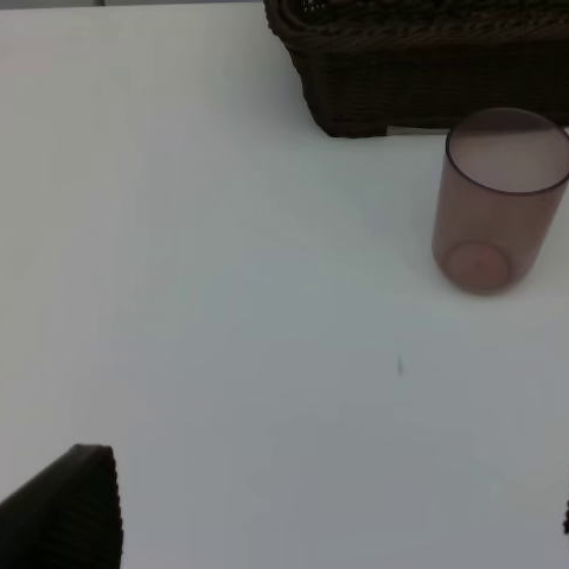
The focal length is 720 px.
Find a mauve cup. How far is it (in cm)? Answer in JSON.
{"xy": [511, 159], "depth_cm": 41.2}
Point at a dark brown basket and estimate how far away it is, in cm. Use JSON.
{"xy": [382, 64], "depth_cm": 47.4}
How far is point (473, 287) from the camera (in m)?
0.44
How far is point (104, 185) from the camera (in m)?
0.52
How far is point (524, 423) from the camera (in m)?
0.39
